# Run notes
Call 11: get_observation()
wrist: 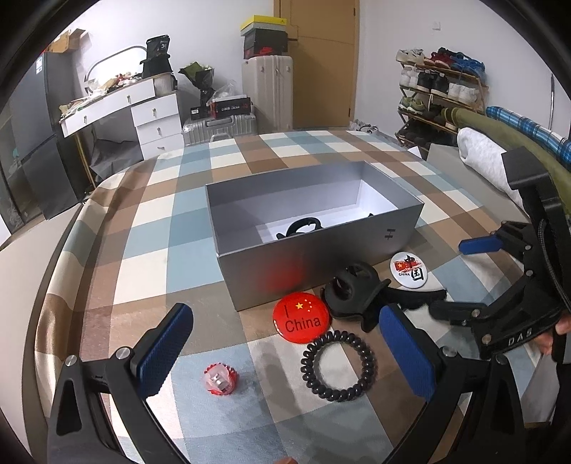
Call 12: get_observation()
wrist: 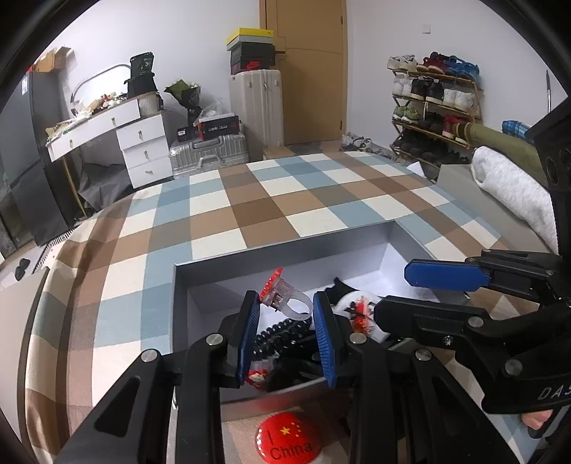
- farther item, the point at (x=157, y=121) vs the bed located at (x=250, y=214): the point at (x=157, y=121)
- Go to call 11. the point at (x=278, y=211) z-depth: 24.2 cm
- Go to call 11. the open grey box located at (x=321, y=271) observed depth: 17.3 cm
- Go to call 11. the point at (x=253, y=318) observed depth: 16.5 cm
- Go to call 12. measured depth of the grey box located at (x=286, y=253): 16.0 cm
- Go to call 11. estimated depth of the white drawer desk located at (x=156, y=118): 114.2 cm
